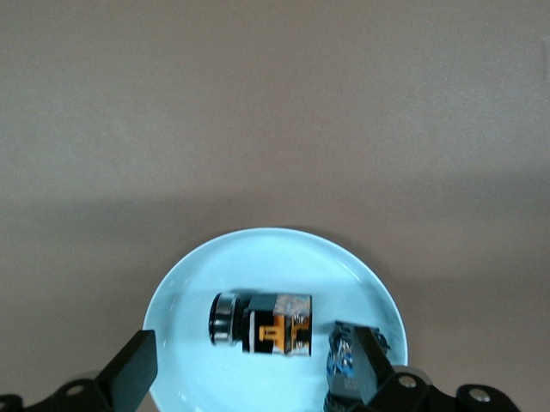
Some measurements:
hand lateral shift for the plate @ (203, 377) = left 4.7cm
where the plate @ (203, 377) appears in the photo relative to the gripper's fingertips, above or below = below
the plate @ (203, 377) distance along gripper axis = 8.2cm
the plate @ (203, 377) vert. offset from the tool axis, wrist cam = down 7.3cm
